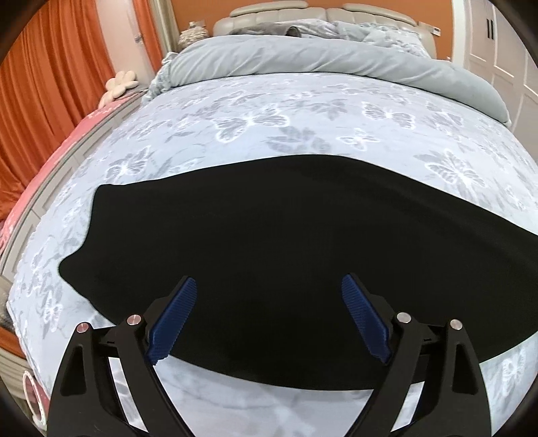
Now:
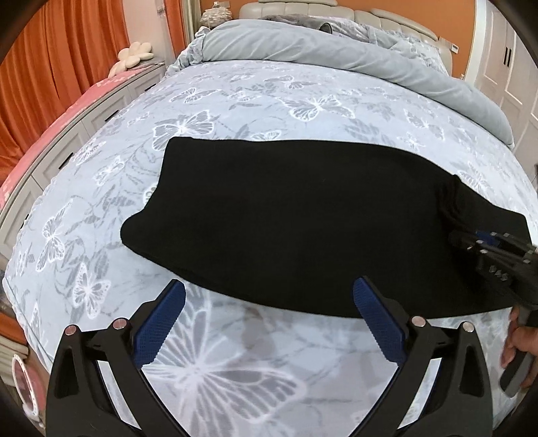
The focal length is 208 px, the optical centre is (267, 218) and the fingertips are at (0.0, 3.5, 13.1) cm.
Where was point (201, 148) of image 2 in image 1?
[116, 194]
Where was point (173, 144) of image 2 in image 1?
[98, 192]
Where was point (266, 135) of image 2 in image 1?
[181, 168]
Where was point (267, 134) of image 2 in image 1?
[183, 166]
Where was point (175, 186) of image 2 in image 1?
[103, 230]
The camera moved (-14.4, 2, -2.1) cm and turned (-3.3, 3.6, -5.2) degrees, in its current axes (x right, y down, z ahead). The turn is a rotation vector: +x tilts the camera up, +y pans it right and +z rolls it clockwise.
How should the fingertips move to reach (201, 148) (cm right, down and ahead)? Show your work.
Same point in image 1: (116, 194)
Lens distortion: too large to triangulate
Depth ≈ 23.9 cm
Right of the camera ≈ -8.3 cm
Down from the camera ≈ -8.7 cm
From the fingertips = (right, down, depth) − fingertips = (-8.3, -8.7, 23.9) − (0.0, 3.5, 13.1) = (-8.3, -12.2, 10.8) cm
Between the fingers? no
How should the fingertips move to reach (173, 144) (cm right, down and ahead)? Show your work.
Same point in image 1: (98, 192)
Lens distortion: too large to triangulate
Depth ≈ 23.8 cm
Right of the camera ≈ -12.3 cm
Down from the camera ≈ -9.6 cm
From the fingertips = (right, down, depth) − fingertips = (-12.3, -9.6, 23.8) − (0.0, 3.5, 13.1) = (-12.3, -13.1, 10.7) cm
Between the fingers? no
